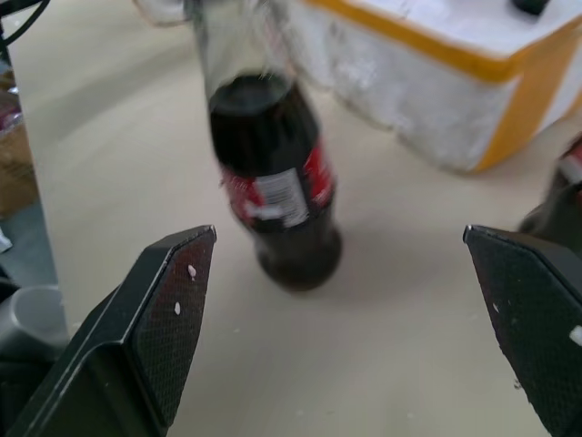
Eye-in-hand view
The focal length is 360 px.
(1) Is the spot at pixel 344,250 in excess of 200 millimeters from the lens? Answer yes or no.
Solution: yes
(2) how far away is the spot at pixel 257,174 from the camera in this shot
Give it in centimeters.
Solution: 15.0 centimeters
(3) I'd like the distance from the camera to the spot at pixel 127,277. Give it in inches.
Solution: 2.7 inches
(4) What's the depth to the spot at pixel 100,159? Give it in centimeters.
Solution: 35.0 centimeters
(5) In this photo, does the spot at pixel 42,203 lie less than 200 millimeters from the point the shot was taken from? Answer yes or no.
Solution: no
